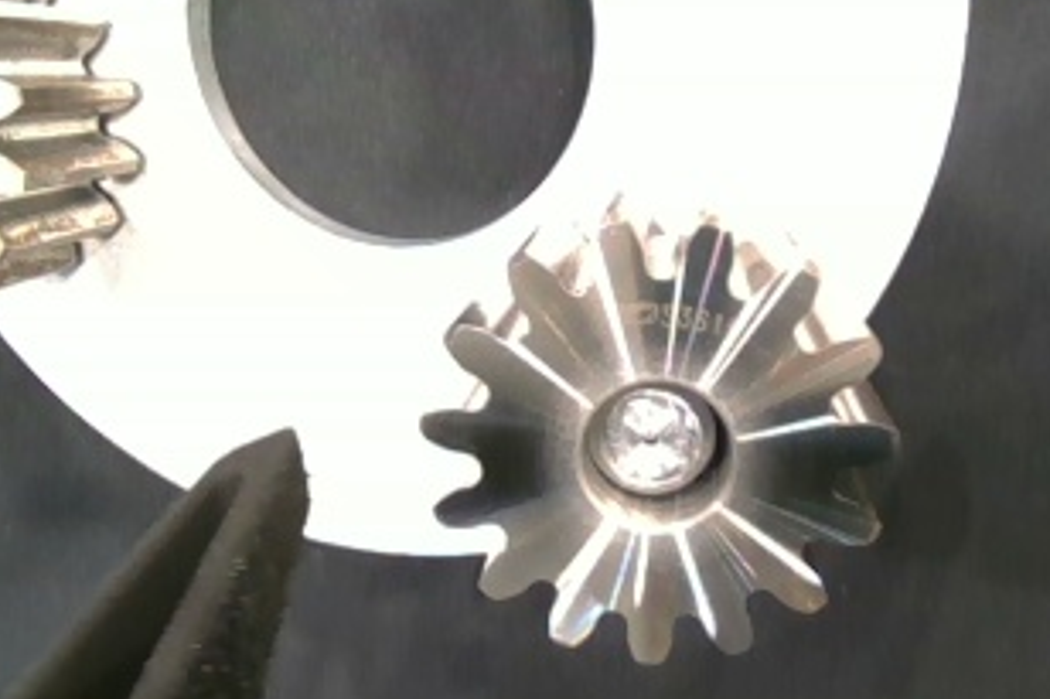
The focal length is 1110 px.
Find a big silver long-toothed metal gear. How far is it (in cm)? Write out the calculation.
Location: (663, 427)
Edges: (621, 613), (705, 224)
Apparent size = √((705 - 621)² + (613 - 224)²) = 398 px
Real size ≈ 4.1 cm
Distance from the camera = focal length × real size / apparent size = 1110 × 4.1 / 398 = 11.4 cm
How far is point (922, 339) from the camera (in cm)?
15.0
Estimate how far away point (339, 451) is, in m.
0.155
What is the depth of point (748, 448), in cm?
11.1
